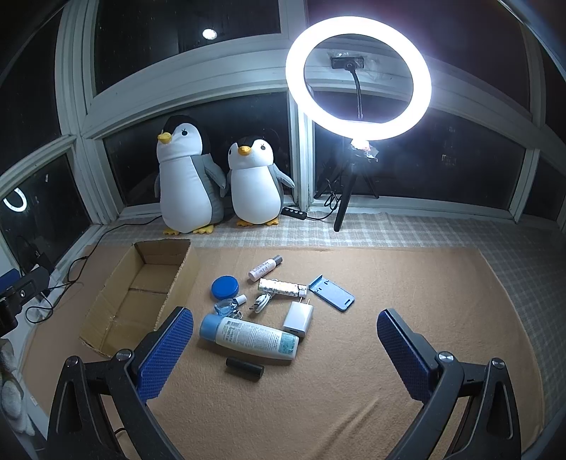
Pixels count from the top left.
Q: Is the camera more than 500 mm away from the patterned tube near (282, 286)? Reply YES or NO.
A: NO
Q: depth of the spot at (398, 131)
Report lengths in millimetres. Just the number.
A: 336
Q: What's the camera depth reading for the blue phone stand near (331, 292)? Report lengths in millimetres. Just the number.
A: 361
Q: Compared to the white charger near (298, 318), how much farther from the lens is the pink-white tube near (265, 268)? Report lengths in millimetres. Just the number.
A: 91
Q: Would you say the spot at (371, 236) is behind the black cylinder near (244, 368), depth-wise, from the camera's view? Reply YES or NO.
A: YES
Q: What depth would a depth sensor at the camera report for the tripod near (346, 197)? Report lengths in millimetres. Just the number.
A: 472
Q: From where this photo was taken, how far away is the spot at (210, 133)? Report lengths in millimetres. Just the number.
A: 507
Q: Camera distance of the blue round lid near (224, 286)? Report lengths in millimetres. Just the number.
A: 373
